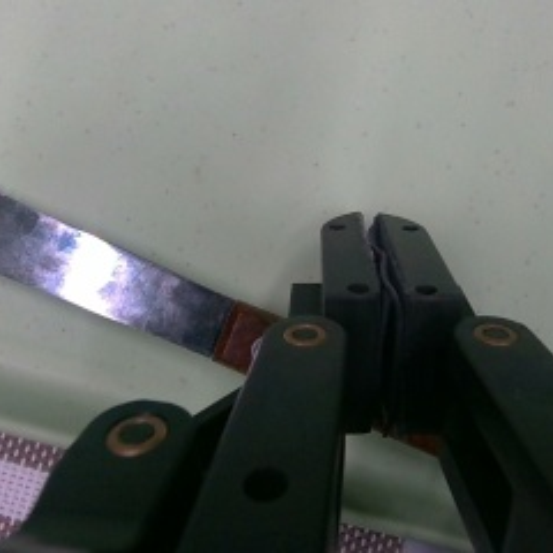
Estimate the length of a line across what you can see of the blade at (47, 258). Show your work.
Real size ≈ 1.4 cm
Endpoints: (35, 285), (62, 225)
Size in pixels = √((62 − 35)² + (285 − 225)²) = 66 px
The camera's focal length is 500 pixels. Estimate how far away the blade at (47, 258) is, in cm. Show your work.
Depth = focal length × real size ÷ size in pixels = 500 × 1.4 ÷ 66 = 10.6 cm
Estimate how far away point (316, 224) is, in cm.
11.1
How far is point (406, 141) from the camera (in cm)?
11.3
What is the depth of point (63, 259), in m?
0.106
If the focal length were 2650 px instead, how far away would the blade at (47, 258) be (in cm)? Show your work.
Depth = focal length × real size ÷ size in pixels = 2650 × 1.4 ÷ 66 = 56.2 cm
